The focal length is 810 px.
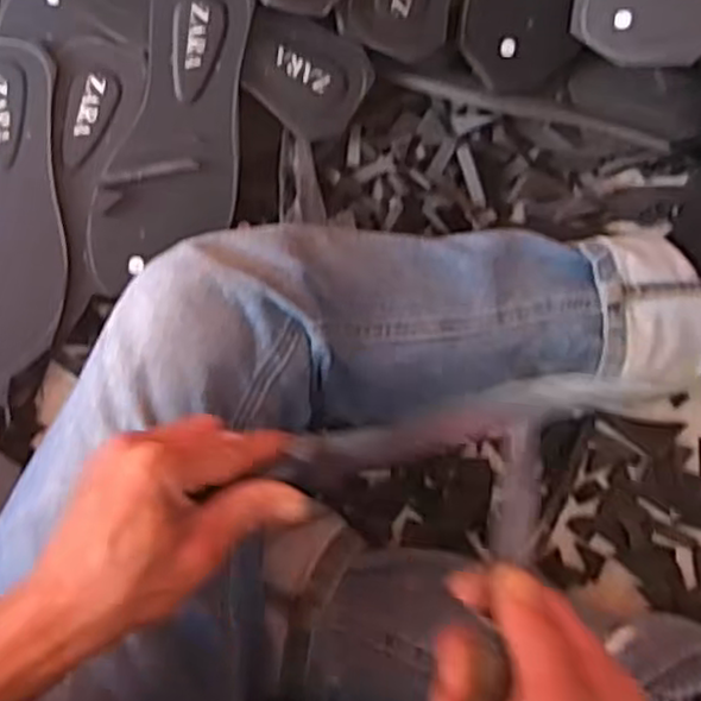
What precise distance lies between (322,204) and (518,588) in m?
0.32

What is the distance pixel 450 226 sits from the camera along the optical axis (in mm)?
626

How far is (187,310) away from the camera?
446 mm

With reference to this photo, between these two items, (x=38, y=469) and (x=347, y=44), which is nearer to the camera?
(x=38, y=469)

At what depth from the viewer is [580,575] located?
645mm

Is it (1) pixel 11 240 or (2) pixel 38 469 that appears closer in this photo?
(2) pixel 38 469

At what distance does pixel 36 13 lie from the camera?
0.54 metres

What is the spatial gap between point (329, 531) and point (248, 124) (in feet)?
0.95

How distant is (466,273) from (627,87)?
228 mm

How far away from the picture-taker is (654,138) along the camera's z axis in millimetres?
649

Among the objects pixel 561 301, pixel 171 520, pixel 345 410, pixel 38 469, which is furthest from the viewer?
pixel 561 301

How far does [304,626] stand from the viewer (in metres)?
0.55

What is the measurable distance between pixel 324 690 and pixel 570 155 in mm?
414

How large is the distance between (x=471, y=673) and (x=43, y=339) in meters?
0.35

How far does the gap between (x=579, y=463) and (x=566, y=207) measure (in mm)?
189

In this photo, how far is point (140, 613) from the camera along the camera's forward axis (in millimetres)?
357

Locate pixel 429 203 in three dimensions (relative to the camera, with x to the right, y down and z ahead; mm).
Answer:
(58, -116, 637)

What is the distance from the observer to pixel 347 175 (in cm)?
63.4

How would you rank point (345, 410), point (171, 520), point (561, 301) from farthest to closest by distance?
1. point (561, 301)
2. point (345, 410)
3. point (171, 520)

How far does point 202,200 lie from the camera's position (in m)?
0.58

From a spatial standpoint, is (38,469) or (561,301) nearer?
(38,469)

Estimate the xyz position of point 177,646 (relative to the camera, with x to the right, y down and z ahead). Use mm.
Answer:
(-98, 155, 472)

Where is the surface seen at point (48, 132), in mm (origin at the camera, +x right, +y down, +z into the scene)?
(-220, -157, 545)
